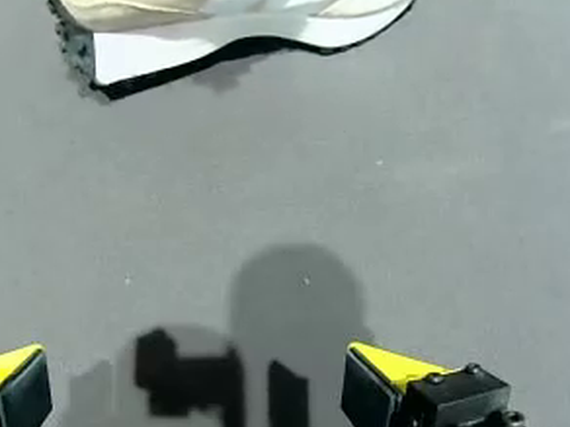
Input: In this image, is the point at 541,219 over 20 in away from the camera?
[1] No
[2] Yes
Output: [1]
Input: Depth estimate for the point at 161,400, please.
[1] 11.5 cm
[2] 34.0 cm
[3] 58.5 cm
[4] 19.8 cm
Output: [4]
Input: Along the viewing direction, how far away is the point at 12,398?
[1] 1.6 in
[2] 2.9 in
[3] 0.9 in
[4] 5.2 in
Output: [2]
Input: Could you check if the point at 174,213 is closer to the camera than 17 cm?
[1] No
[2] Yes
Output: [1]
